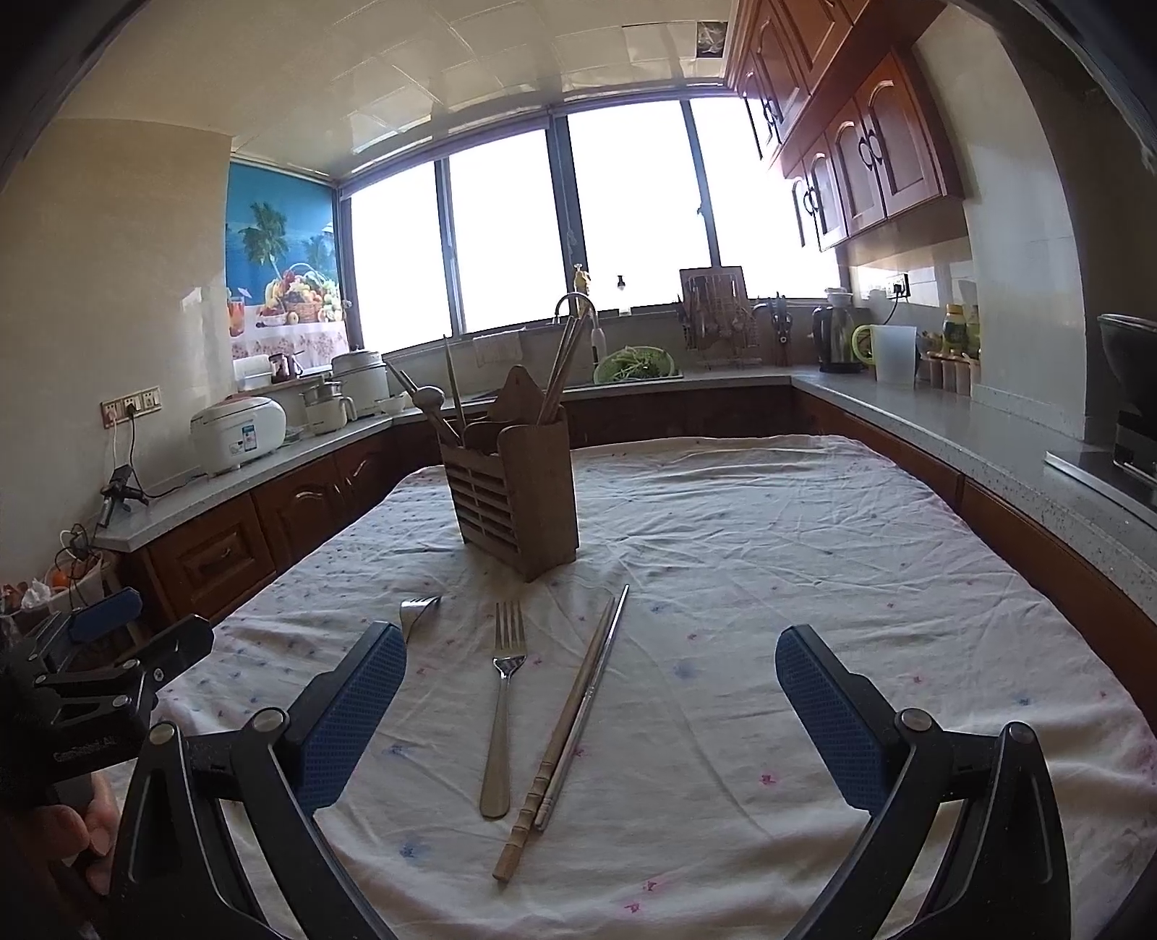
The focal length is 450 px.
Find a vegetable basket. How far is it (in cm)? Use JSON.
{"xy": [637, 366], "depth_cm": 159.4}
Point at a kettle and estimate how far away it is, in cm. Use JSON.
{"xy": [832, 348], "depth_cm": 123.8}
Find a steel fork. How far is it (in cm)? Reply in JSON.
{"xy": [408, 612], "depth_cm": 34.2}
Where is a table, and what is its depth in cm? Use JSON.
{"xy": [832, 550], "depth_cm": 35.9}
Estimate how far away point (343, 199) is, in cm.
190.9
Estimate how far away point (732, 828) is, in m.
0.15
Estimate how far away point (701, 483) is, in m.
0.57
